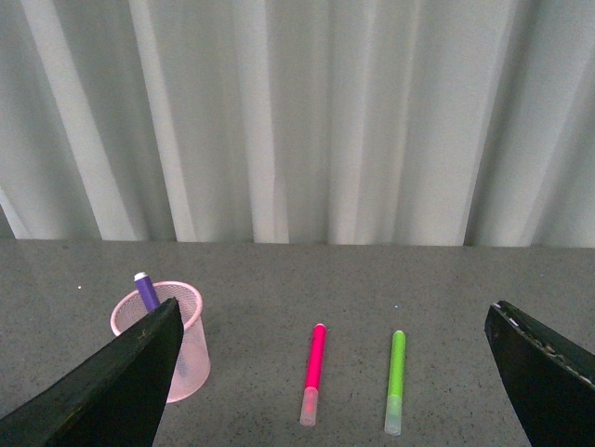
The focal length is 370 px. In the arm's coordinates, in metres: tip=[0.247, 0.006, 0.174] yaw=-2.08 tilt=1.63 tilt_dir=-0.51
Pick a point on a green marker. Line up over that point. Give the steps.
Green marker: pixel (397, 353)
Spot straight below the gripper: below the picture
Error right in the picture ≈ 0.098 m
Error up in the picture ≈ 0.236 m
Picture right, in the arm's axes = (cos(yaw), sin(yaw)) = (cos(-2.08), sin(-2.08)) = (-0.487, -0.873)
Picture up, in the arm's axes = (-sin(yaw), cos(yaw)) = (0.873, -0.487)
Move = error right × picture right + error up × picture up = 0.098 × (-0.487, -0.873) + 0.236 × (0.873, -0.487) = (0.158, -0.200) m
New position = tip + move = (0.247, 0.006) + (0.158, -0.200) = (0.405, -0.194) m
Distance to move = √(0.158² + (-0.200)²) = 0.255 m
Lined up to begin with (within 0.02 m)? 0.255 ≥ 0.02, so no
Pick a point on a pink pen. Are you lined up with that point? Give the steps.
Pink pen: pixel (319, 334)
Spot straight below the gripper: below the picture
Error right in the picture ≈ 0.010 m
Error up in the picture ≈ 0.263 m
Picture right, in the arm's axes = (cos(yaw), sin(yaw)) = (cos(-2.08), sin(-2.08)) = (-0.487, -0.873)
Picture up, in the arm's axes = (-sin(yaw), cos(yaw)) = (0.873, -0.487)
Move = error right × picture right + error up × picture up = 0.010 × (-0.487, -0.873) + 0.263 × (0.873, -0.487) = (0.225, -0.137) m
New position = tip + move = (0.247, 0.006) + (0.225, -0.137) = (0.472, -0.131) m
Distance to move = √(0.225² + (-0.137)²) = 0.263 m
Lined up (within 0.02 m)? 0.263 ≥ 0.02, so no
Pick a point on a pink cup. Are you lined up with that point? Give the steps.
Pink cup: pixel (192, 365)
Spot straight below the gripper: below the picture
Error right in the picture ≈ -0.121 m
Error up in the picture ≈ 0.189 m
Picture right, in the arm's axes = (cos(yaw), sin(yaw)) = (cos(-2.08), sin(-2.08)) = (-0.487, -0.873)
Picture up, in the arm's axes = (-sin(yaw), cos(yaw)) = (0.873, -0.487)
Move = error right × picture right + error up × picture up = -0.121 × (-0.487, -0.873) + 0.189 × (0.873, -0.487) = (0.224, 0.014) m
New position = tip + move = (0.247, 0.006) + (0.224, 0.014) = (0.471, 0.020) m
Distance to move = √(0.224² + 0.014²) = 0.224 m
Lined up (within 0.02 m)? 0.224 ≥ 0.02, so no
